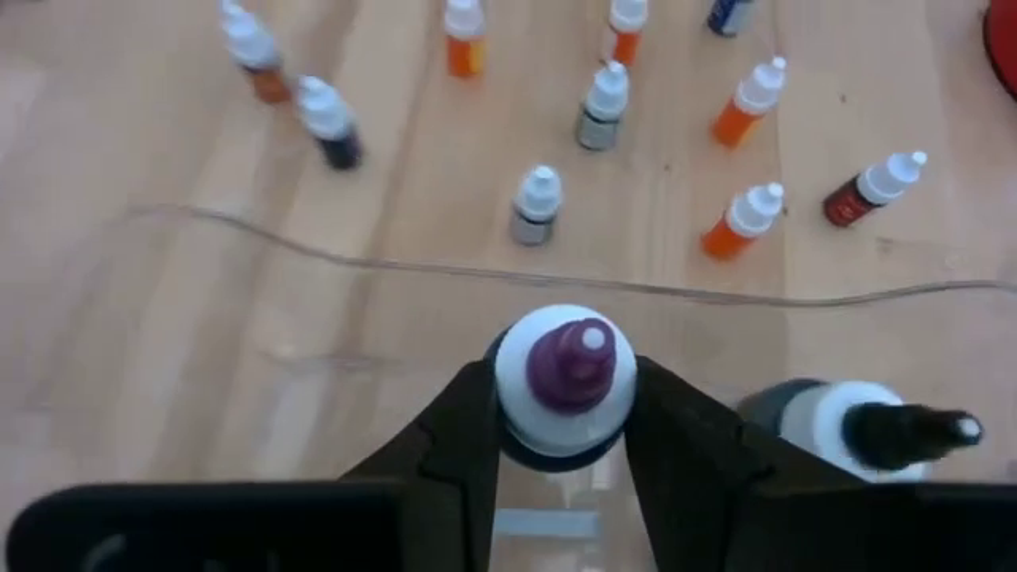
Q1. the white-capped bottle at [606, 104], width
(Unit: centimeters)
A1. Around 1.8 cm, I'd say.

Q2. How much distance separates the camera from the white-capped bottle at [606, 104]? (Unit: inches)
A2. Estimated at 8.9 in.

